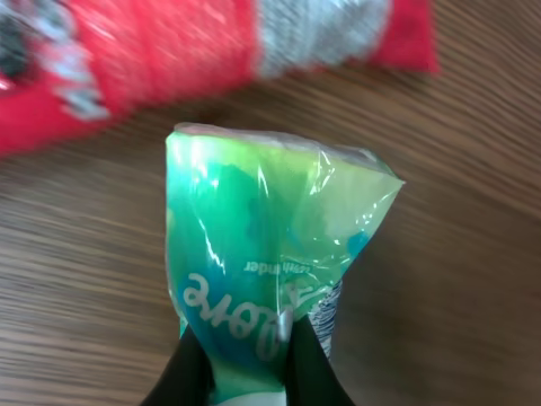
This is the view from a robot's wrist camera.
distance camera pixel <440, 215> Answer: roughly 5.1 inches
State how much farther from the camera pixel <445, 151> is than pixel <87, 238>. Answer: roughly 1.3 inches
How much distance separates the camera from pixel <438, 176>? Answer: roughly 5.0 inches
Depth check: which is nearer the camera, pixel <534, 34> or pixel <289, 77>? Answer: pixel <289, 77>
